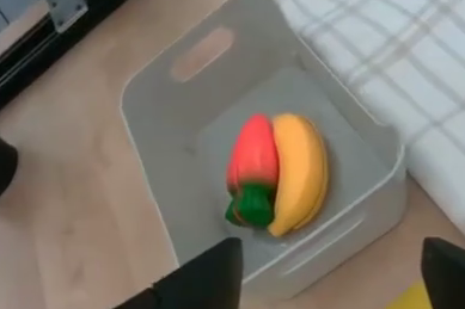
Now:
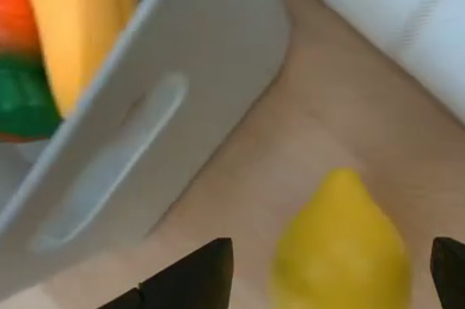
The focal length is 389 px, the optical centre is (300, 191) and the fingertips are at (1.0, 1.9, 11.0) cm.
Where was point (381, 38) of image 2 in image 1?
[456, 219]
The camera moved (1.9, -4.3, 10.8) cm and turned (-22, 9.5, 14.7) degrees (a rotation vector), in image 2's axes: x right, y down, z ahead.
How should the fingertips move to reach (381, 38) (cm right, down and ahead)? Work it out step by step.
Same point in image 1: (456, 219)
Lens distortion: small
Without the rotation = (456, 219) rotated by (22, -9.5, -14.7) degrees = (375, 35)
Shift in x = 375 - 381 = -6 px, too small to triangulate
Estimated depth ≈ 12.0 cm
Right of the camera = (x - centre x) * depth / focal length = (381 - 300) * 12.0 / 389 = 2.5 cm
Down from the camera = (y - centre y) * depth / focal length = (38 - 191) * 12.0 / 389 = -4.7 cm
Offset = (right, down, depth) - fingertips = (2.5, -4.7, 12.0) - (1.0, 1.9, 11.0) = (1.5, -6.6, 1.0) cm
Would the fingertips close on that exact spot? no
